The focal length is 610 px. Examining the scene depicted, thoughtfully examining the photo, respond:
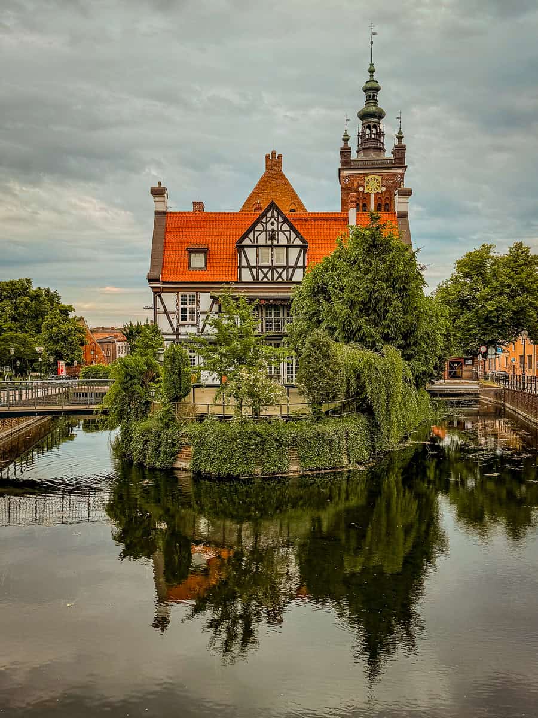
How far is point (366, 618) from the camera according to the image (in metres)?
10.1

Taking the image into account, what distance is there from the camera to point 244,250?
37406 mm

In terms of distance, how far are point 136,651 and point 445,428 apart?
26.3 metres

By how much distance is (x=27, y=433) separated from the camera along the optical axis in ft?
102

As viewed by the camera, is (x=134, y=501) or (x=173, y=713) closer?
(x=173, y=713)

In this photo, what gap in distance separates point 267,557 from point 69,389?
16663 millimetres

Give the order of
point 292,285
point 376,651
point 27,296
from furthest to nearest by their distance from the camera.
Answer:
point 27,296, point 292,285, point 376,651

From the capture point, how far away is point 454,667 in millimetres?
8555

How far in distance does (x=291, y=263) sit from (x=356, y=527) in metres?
24.7

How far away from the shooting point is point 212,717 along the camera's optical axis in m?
7.56

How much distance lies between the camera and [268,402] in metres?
20.7

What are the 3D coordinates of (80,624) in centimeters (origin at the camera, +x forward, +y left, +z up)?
(992, 308, -433)

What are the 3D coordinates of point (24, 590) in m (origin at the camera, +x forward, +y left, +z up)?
(11.21, 4.51, -4.27)

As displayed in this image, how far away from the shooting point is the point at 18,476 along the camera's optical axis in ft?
68.9

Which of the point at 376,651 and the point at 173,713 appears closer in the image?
the point at 173,713

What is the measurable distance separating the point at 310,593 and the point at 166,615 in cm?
262

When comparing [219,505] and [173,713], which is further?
[219,505]

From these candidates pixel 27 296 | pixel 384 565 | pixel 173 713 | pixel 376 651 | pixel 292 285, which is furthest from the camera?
pixel 27 296

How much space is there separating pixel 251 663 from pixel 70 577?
188 inches

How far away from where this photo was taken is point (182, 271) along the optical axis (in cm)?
3788

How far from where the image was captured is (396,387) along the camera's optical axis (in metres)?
23.4

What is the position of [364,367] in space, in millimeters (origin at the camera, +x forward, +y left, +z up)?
(22859, -3608, -303)

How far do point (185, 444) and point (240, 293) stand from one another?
55.1 feet
